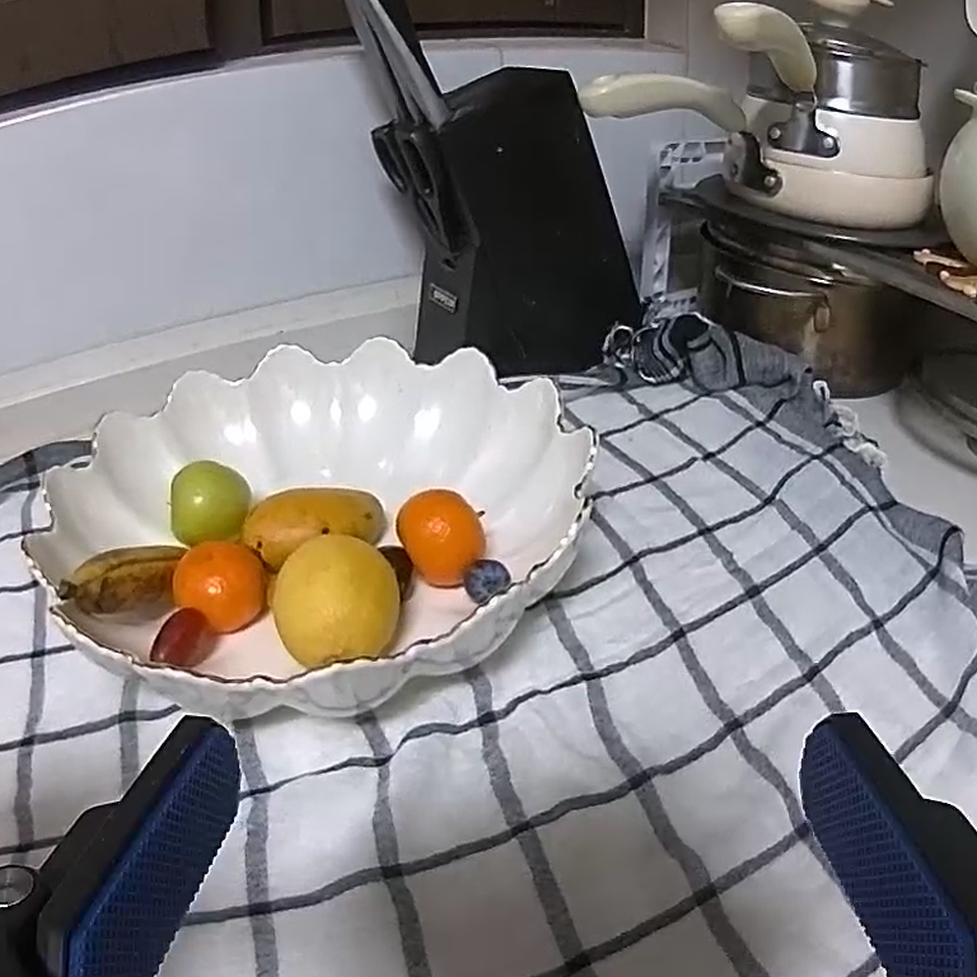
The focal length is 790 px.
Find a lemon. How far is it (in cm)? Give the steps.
Location: (333, 602)
Endpoints: (273, 609), (396, 586)
Size in pixels = sqrt((396 - 273)^2 + (609 - 586)^2) = 125 px
Physical size ≈ 5.4 cm
Distance = focal length * physical size / size in pixels = 790 * 5.4 / 125 = 34.1 cm
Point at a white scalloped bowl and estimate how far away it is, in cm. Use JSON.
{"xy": [383, 424], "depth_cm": 47.6}
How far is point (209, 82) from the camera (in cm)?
46.9
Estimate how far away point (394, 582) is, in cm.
33.6
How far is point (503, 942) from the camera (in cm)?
24.0
